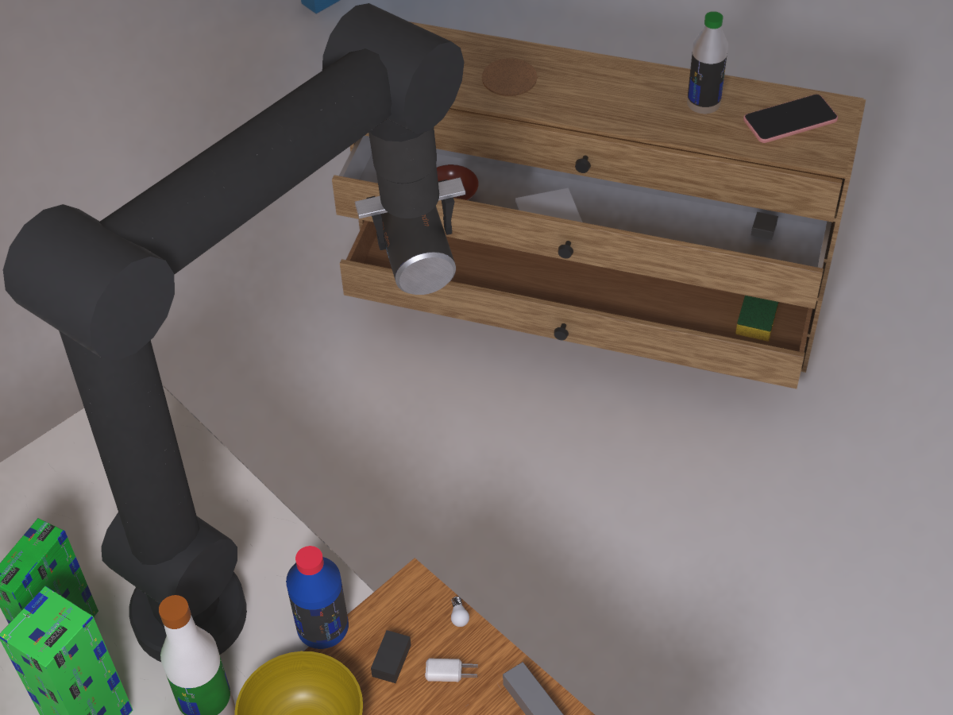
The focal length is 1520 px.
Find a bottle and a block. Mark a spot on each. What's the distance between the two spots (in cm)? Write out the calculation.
Bottle: pixel (317, 599), depth ≈ 169.6 cm
Block: pixel (391, 656), depth ≈ 174.6 cm
Gap in the image plane ≈ 10.8 cm
Depth gap = 174.6 − 169.6 = 5.0 cm
Total distance = √(gap in the image plane² + depth gap²) = √(10.8² + 5.0²) = 11.9 cm
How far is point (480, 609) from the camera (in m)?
2.626
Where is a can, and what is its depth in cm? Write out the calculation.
Position in the image: (418, 253)
Opposite edges: (409, 218), (431, 292)
Size in pixels = √((431 − 409)² + (292 − 218)²) = 77 px
True size ≈ 9.2 cm
Distance from the camera = focal length × true size ÷ size in pixels = 1520 × 9.2 ÷ 77 = 181.6 cm
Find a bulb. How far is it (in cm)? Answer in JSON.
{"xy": [459, 612], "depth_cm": 178.0}
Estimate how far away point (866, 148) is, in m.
3.344
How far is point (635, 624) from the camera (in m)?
2.602
